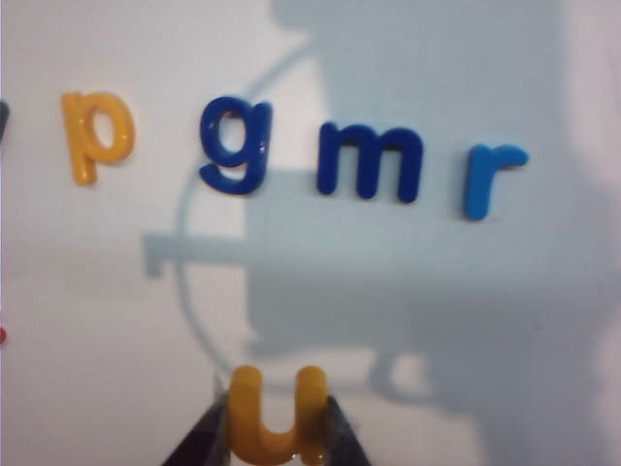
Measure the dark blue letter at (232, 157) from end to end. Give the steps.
Real size ≈ 3.1 cm
Opposite edges: (229, 192), (237, 99)
Size in the image = √((237 − 229)² + (192 − 99)²) = 93 px
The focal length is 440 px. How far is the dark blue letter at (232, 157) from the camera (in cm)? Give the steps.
Depth = focal length × real size / size in the image = 440 × 3.1 / 93 = 14.7 cm
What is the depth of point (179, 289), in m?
0.17
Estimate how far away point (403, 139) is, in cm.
13.7
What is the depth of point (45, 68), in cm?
15.4
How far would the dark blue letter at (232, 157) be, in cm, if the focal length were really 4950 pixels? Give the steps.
Depth = focal length × real size / size in the image = 4950 × 3.1 / 93 = 165.0 cm
